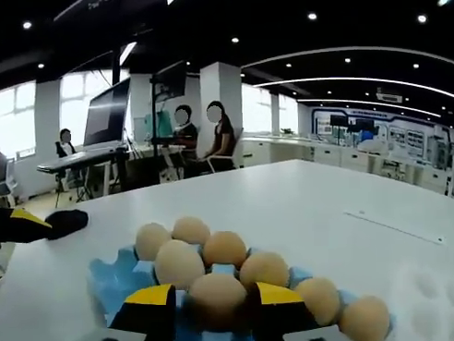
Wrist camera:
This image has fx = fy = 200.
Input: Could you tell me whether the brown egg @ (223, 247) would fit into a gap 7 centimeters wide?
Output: Yes.
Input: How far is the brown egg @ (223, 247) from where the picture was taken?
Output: Depth: 16.2 centimeters.
